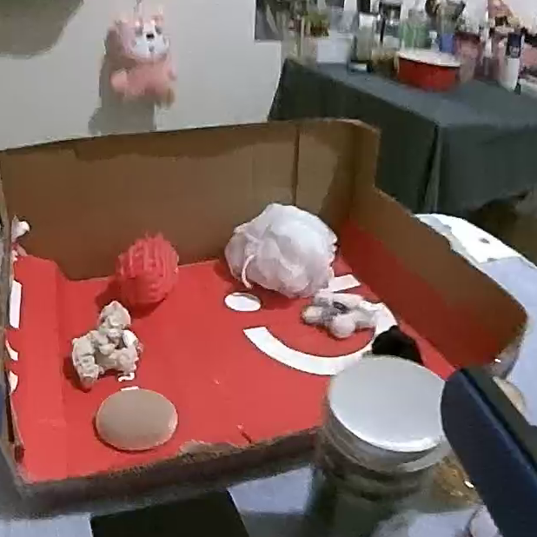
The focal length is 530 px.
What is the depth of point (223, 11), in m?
1.408
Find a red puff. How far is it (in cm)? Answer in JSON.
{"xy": [149, 268], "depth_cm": 43.6}
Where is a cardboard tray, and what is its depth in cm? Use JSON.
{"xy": [86, 197], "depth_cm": 47.3}
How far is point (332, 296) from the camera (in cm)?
46.3
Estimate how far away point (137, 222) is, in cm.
49.9
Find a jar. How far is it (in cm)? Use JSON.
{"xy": [381, 440], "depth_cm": 18.5}
